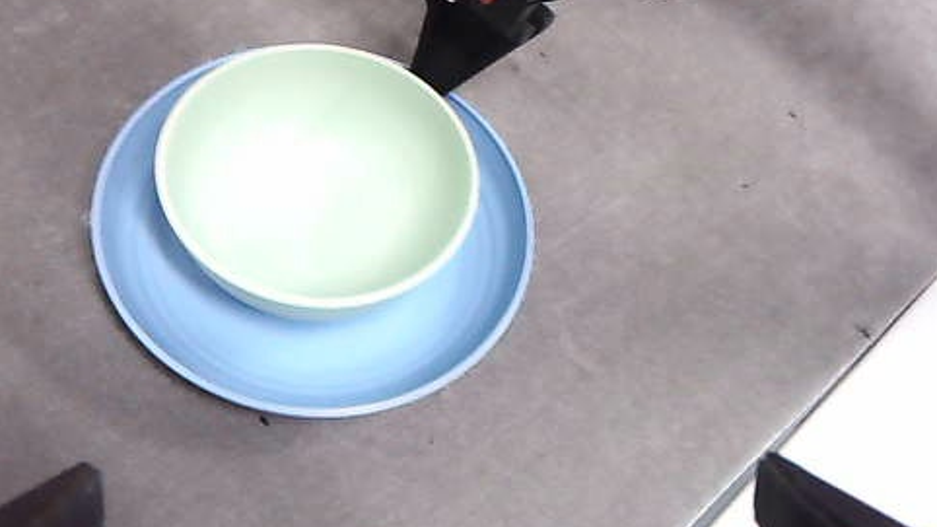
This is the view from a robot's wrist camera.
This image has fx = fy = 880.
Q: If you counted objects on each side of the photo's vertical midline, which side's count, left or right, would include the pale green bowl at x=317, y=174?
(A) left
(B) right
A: A
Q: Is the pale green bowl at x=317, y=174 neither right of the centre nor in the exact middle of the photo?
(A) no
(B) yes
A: B
